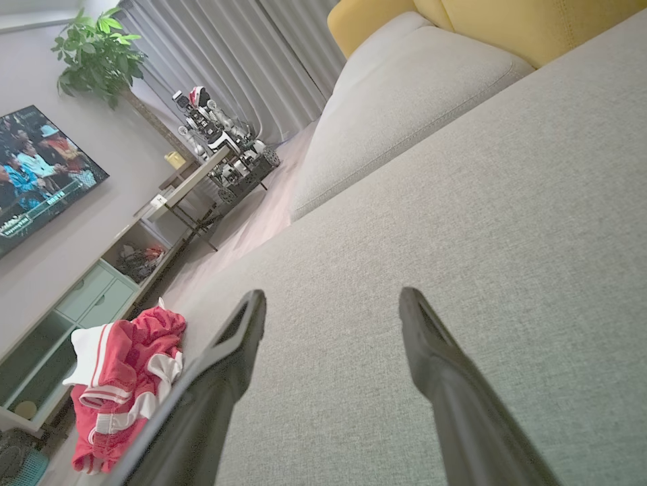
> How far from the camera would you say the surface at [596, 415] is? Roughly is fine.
14 cm
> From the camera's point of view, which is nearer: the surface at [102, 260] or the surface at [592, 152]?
The surface at [592, 152]
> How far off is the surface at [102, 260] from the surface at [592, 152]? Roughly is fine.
261 cm
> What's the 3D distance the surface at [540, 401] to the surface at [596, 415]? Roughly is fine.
2 cm
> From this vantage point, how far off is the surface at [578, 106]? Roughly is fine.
28 cm
